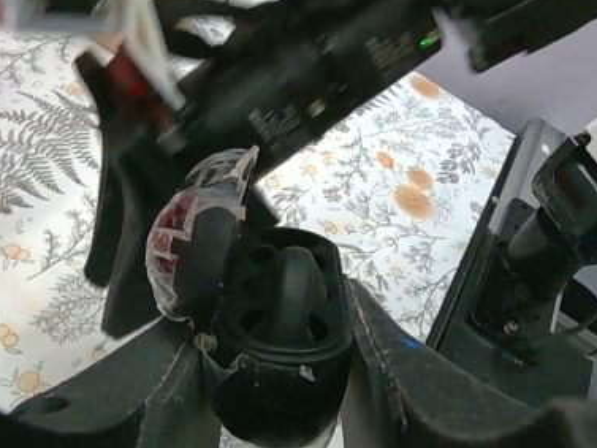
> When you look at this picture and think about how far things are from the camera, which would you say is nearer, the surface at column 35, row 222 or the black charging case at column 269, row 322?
The black charging case at column 269, row 322
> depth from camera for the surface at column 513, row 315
Roughly 52.5 cm
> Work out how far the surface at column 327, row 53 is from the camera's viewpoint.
Roughly 24.4 cm
